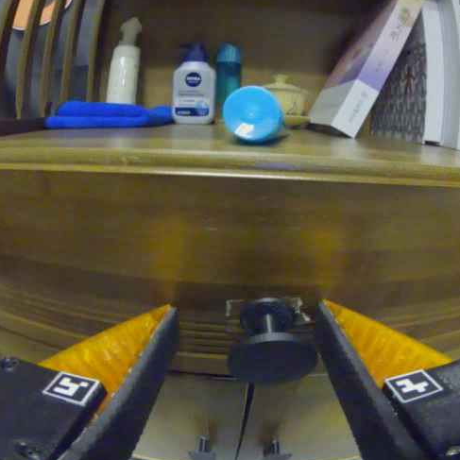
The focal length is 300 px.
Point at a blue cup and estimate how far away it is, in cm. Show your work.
Pixel: (252, 114)
Opposite edges: (224, 123), (281, 107)
Span in the image = sqrt((281 - 224)^2 + (123 - 107)^2) = 59 px
True span ≈ 3.1 cm
Depth = focal length * true span / span in the image = 300 * 3.1 / 59 = 15.8 cm
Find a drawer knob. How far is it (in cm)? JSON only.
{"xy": [271, 341], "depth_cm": 10.0}
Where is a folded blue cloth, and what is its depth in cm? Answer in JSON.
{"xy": [102, 110], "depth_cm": 31.6}
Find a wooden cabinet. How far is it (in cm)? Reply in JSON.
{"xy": [249, 232], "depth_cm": 12.5}
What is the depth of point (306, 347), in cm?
10.1
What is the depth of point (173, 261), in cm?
12.8
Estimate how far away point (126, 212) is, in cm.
12.1
